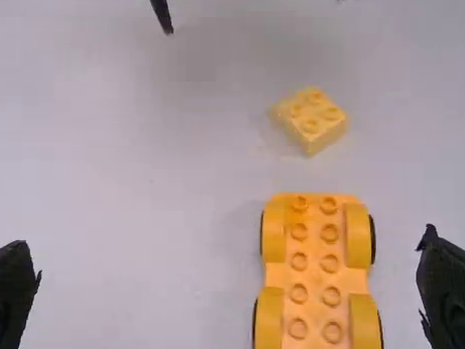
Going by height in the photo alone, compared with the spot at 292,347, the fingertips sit higher.
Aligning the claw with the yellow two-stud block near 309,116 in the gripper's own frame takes 56 mm right and 43 mm down.
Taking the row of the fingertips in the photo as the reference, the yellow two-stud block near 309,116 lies above it.
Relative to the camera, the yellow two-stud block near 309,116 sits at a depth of 264 mm.
